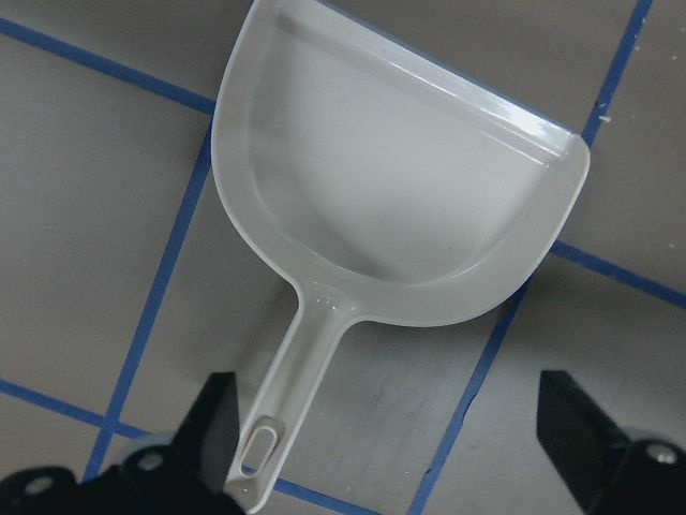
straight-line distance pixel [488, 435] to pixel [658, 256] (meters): 0.180
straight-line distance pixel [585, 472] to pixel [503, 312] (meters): 0.253
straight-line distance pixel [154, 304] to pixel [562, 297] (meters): 0.290
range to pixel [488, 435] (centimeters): 37.6
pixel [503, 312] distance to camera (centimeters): 36.2
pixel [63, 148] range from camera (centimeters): 32.9
